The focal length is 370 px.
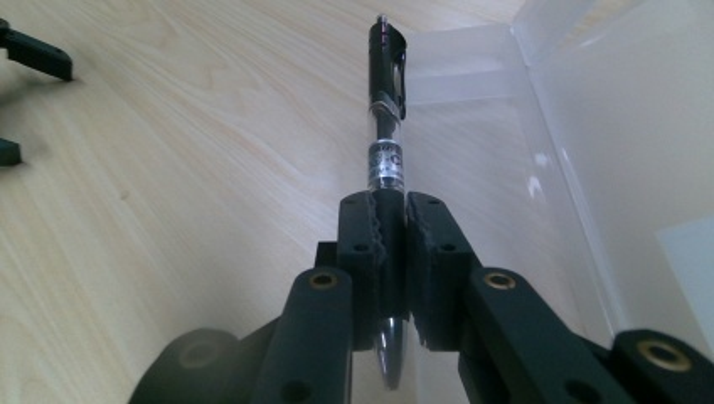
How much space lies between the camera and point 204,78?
0.882ft

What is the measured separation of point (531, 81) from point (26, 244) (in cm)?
31.3

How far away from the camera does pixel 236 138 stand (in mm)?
231

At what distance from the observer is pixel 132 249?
19.8cm

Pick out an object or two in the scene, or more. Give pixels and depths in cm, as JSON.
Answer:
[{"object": "black pen", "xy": [384, 110], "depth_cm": 12.4}]

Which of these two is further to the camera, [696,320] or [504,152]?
[504,152]

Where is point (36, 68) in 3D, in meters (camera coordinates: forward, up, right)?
(0.283, 0.104, -0.249)

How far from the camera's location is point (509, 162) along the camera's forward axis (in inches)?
7.61

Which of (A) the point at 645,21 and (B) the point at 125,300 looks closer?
(B) the point at 125,300

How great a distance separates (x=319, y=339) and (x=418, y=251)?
0.036m

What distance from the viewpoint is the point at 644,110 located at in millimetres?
200

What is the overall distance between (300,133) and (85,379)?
16.2cm

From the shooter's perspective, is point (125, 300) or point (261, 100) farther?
point (261, 100)

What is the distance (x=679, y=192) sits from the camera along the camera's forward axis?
0.565 feet

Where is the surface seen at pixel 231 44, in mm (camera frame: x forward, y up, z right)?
(287, 124, -98)

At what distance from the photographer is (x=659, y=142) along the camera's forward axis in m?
0.188

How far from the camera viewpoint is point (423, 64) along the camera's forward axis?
0.796ft

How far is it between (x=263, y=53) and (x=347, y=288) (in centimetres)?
25.3
